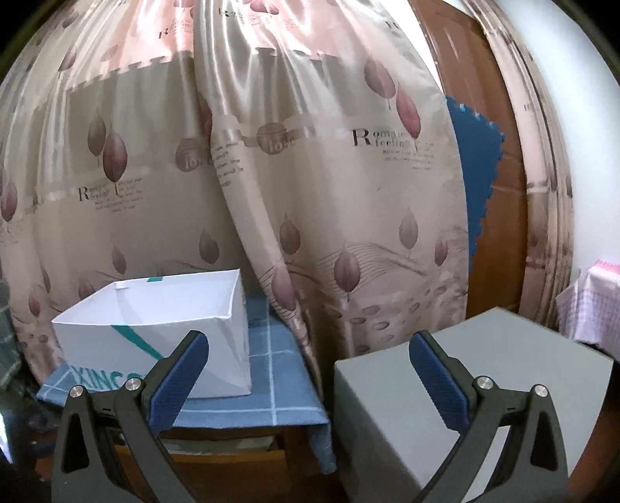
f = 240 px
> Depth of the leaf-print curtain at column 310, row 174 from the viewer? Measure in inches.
18.6 in or so.
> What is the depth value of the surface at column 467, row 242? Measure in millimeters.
562 mm from the camera.
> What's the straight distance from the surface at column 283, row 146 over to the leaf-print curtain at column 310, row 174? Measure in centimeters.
Close to 9.0 cm.
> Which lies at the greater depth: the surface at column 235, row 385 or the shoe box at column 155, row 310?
The shoe box at column 155, row 310 sits farther back.
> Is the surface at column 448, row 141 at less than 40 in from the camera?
Yes.
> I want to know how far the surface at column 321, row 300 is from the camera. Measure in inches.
That's 22.4 in.
